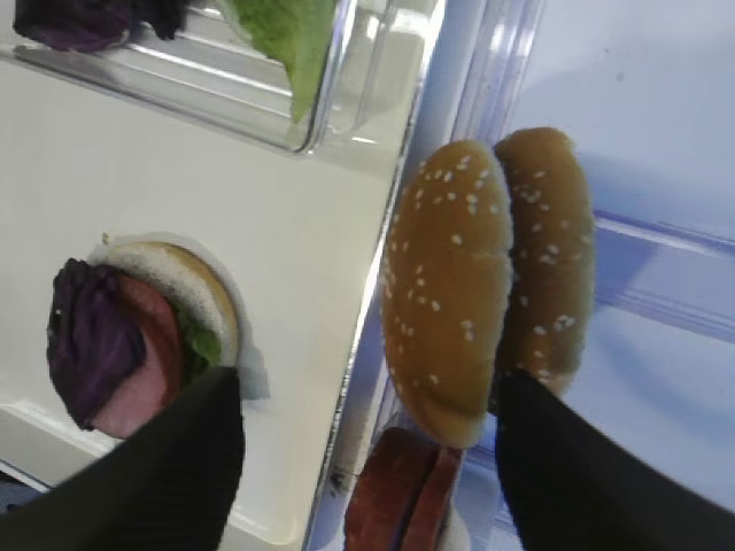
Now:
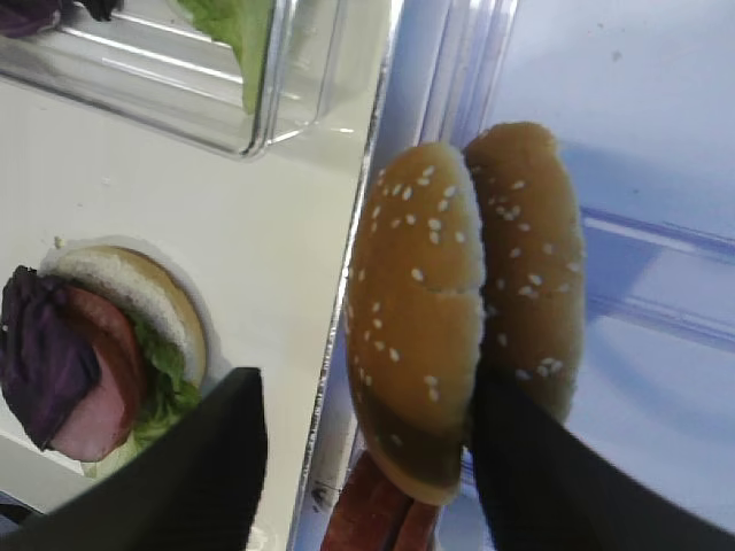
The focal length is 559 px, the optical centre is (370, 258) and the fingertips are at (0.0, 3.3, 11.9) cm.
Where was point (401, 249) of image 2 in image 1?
[442, 220]
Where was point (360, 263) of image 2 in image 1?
[403, 236]
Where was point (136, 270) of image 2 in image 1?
[180, 262]
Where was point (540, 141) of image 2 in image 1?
[557, 141]
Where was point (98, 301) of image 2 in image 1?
[145, 289]
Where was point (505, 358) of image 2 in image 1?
[526, 317]
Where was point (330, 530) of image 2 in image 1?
[354, 499]
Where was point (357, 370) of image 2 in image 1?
[399, 327]
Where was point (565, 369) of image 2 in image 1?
[576, 325]
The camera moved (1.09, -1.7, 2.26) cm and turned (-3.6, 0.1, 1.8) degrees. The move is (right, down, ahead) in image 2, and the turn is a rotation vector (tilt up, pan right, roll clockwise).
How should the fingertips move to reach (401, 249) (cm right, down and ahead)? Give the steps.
Match in image 1: (442, 220)
Lens distortion: small
With the camera's turn undone = (442, 220) rotated by (3.6, -0.1, -1.8) degrees = (440, 182)
Shift in y = 182 - 249 = -67 px
Pixels from centre = 182 - 258 = -76 px
Depth = (focal length * move down - pixels from centre * move ahead) / shift = (559 * (-1.7) - (-76) * 2.26) / (-67) = (-950.3 - (-171.76)) / (-67) = -778.54 / (-67) = 11.6 cm
Right of the camera = (x - centre x) * depth / focal length = (401 - 370) * 11.6 / 559 = 0.6 cm
Down from the camera = (y - centre y) * depth / focal length = (249 - 258) * 11.6 / 559 = -0.2 cm
Offset = (right, down, depth) - fingertips = (0.6, -0.2, 11.6) - (0.0, 3.3, 11.9) = (0.6, -3.5, -0.3) cm
Between the fingers? no
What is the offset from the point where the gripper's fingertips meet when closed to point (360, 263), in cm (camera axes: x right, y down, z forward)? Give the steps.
Match in image 1: (403, 236)
Lens distortion: small
With the camera's turn undone = (403, 236) rotated by (3.6, -0.1, -1.8) degrees = (401, 200)
Shift in y = 200 - 263 = -63 px
Pixels from centre = 200 - 258 = -58 px
Depth = (focal length * move down - pixels from centre * move ahead) / shift = (559 * (-1.7) - (-58) * 2.26) / (-63) = (-950.3 - (-131.08)) / (-63) = -819.22 / (-63) = 13.0 cm
Right of the camera = (x - centre x) * depth / focal length = (360 - 370) * 13.0 / 559 = -0.2 cm
Down from the camera = (y - centre y) * depth / focal length = (263 - 258) * 13.0 / 559 = 0.1 cm
Offset = (right, down, depth) - fingertips = (-0.2, 0.1, 13.0) - (0.0, 3.3, 11.9) = (-0.2, -3.2, 1.1) cm
Between the fingers? no
